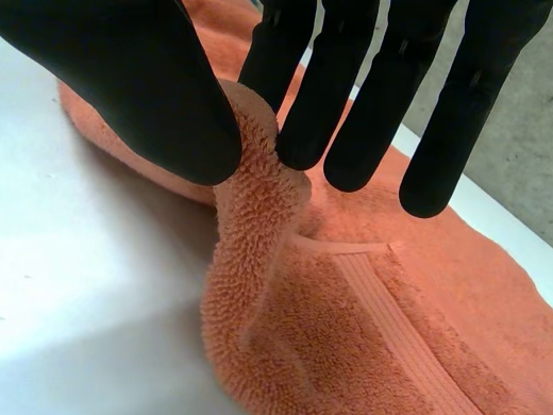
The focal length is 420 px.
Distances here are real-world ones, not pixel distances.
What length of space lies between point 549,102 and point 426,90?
0.18m

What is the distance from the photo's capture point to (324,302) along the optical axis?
0.705 ft

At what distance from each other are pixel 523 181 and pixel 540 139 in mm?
61

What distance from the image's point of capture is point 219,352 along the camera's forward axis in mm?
167

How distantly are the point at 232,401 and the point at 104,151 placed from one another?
0.494 ft

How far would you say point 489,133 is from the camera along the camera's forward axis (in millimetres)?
605

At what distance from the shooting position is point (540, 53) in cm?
55.2

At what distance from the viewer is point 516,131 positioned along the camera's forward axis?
57.9cm

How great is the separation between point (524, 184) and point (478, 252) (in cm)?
28.6

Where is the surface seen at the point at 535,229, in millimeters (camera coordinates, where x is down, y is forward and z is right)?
(31, 570, 364)

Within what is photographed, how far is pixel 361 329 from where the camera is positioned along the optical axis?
0.21 metres

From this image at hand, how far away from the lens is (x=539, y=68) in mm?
554

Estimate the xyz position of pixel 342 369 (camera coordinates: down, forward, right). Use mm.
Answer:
(73, 188, 30)

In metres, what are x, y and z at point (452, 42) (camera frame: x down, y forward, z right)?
(-0.256, 0.632, 0.273)

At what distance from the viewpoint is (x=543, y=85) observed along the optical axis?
0.55m

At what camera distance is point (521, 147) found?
576mm

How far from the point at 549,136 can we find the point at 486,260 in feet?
1.00
